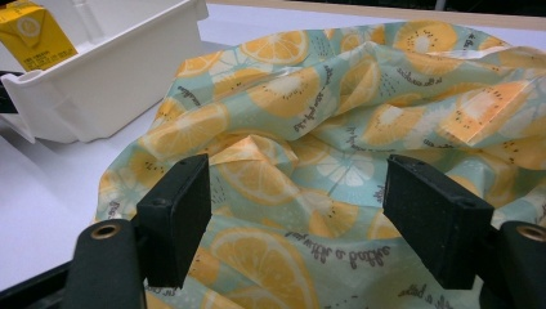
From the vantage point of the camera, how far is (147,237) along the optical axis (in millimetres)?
67

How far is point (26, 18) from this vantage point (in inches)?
9.00

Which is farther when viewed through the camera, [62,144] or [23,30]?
[62,144]

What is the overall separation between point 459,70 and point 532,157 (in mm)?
77

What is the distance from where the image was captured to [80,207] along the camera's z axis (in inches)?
8.54

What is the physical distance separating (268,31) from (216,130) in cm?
29.3

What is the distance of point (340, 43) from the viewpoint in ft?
0.69

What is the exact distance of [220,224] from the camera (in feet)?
0.40

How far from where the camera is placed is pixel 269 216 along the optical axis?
0.13m

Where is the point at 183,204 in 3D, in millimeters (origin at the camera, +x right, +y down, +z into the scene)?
(-23, 13, 74)

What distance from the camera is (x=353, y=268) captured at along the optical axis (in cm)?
9.2

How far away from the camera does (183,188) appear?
2.98 inches

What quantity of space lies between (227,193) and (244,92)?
0.202ft

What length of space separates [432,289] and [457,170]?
6.5cm

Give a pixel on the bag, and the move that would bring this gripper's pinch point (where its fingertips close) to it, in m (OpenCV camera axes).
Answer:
(361, 103), offset (0.055, -0.043, 0.090)

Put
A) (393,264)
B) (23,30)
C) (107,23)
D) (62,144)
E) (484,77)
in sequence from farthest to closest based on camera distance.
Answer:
(107,23), (62,144), (23,30), (484,77), (393,264)

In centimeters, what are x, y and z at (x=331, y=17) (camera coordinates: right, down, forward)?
(8.5, -19.8, 40.3)

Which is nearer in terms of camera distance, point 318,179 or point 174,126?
point 174,126
